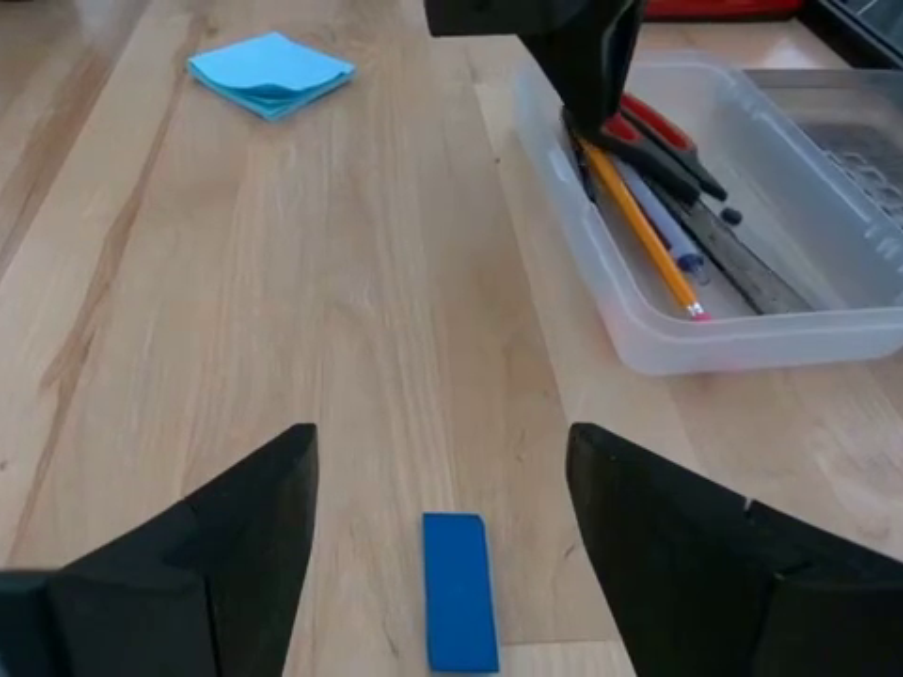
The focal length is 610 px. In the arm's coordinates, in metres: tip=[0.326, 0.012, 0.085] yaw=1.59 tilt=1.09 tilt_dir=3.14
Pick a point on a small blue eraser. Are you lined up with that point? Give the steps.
Small blue eraser: at (459, 587)
Spot straight below the gripper: (403, 623)
Error right in the picture ≈ 0.017 m
Error up in the picture ≈ 0.010 m
Picture right, in the arm's axes = (cos(yaw), sin(yaw)) = (cos(1.59), sin(1.59)) = (-0.019, 1.000)
Picture up, in the arm's axes = (-sin(yaw), cos(yaw)) = (-1.000, -0.019)
Move = error right × picture right + error up × picture up = 0.017 × (-0.019, 1.000) + 0.010 × (-1.000, -0.019) = (-0.010, 0.017) m
New position = tip + move = (0.326, 0.012) + (-0.010, 0.017) = (0.316, 0.029) m
Length of the move = √((-0.010)² + 0.017²) = 0.01972 m
Lined up (within 0.02 m)? 0.01972 < 0.02, so yes
